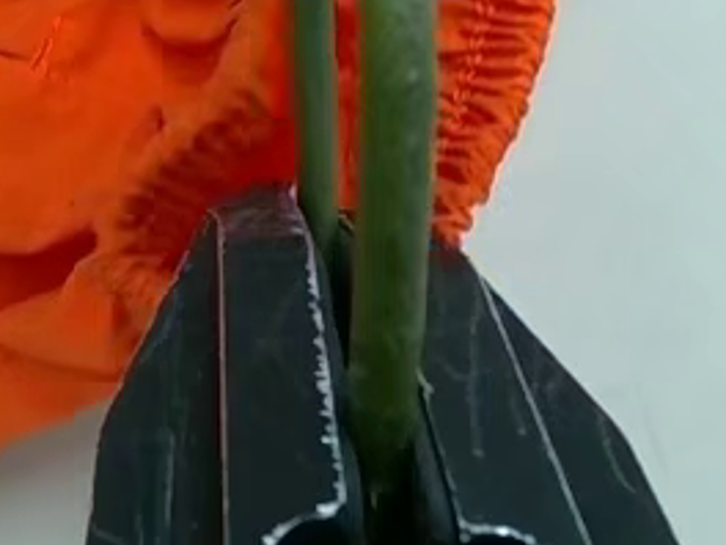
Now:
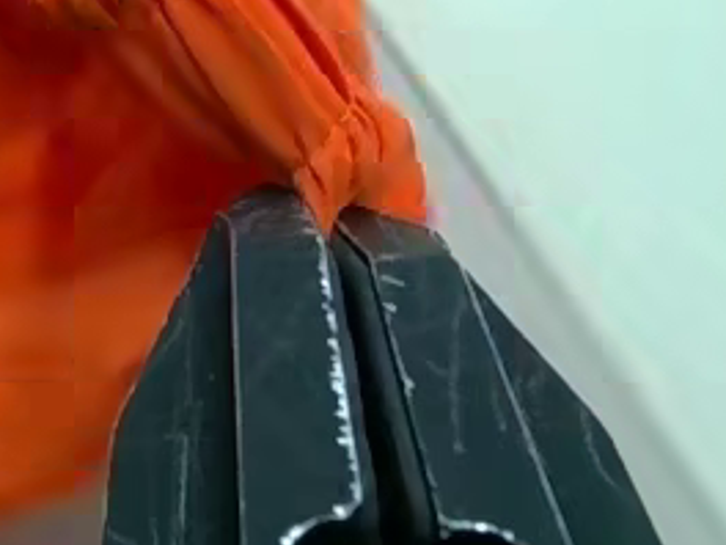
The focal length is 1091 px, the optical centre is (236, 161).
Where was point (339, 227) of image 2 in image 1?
on the gripper
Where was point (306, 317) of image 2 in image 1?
on the gripper
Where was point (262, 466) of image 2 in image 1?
on the gripper
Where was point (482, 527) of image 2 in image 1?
on the gripper
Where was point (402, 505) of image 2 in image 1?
on the gripper
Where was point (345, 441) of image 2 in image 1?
on the gripper
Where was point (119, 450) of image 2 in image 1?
on the gripper
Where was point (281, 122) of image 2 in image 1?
moved
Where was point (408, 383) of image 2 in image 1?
on the gripper
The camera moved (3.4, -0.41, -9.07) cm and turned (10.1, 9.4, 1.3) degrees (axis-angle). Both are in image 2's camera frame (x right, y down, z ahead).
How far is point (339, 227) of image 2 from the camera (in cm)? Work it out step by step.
Match in image 1: it moves with the camera, so can't triangulate
Depth ≈ 8.2 cm
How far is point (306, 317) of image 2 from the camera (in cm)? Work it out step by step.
Match in image 1: it moves with the camera, so can't triangulate
Depth ≈ 7.0 cm
